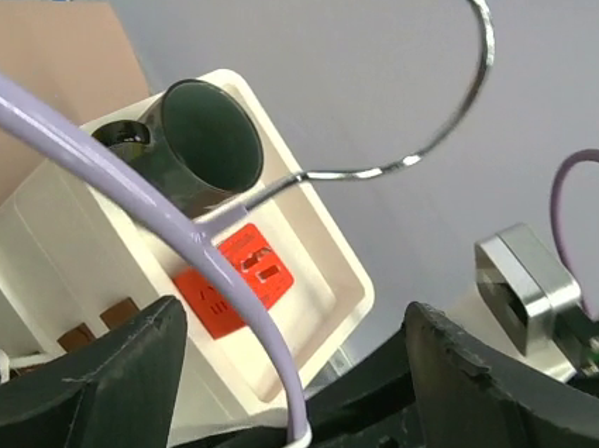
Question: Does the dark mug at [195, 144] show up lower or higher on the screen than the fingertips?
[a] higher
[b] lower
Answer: a

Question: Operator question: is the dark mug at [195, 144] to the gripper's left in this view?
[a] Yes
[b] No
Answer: a

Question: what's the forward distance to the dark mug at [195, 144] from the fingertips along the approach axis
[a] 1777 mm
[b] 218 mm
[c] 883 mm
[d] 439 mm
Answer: b

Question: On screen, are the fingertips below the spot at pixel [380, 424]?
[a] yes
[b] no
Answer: b

